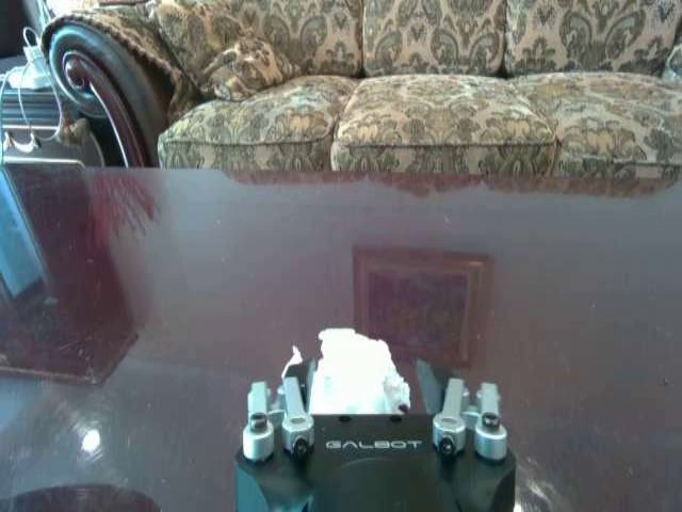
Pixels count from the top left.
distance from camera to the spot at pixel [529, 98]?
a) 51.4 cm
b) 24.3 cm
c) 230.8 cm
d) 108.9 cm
d) 108.9 cm
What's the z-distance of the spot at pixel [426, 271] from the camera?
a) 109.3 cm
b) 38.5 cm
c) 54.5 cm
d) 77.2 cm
b) 38.5 cm
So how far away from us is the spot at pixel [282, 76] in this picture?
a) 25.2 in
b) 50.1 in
b) 50.1 in
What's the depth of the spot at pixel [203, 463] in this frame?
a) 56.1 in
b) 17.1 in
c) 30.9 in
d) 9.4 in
d) 9.4 in
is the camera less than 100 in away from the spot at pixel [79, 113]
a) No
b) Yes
b) Yes
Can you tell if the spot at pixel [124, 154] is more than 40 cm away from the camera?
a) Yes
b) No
a) Yes
